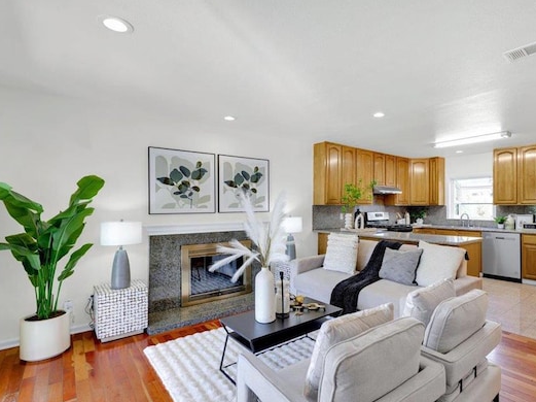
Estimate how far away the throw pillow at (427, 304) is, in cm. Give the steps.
Endpoints: (449, 278), (411, 317)
Real size ≈ 29.0 cm
Size in the image = sqrt((449 - 411)^2 + (317 - 278)^2) = 54 px
Focal length ≈ 300 px
Depth = focal length * real size / size in the image = 300 * 29.0 / 54 = 161.1 cm
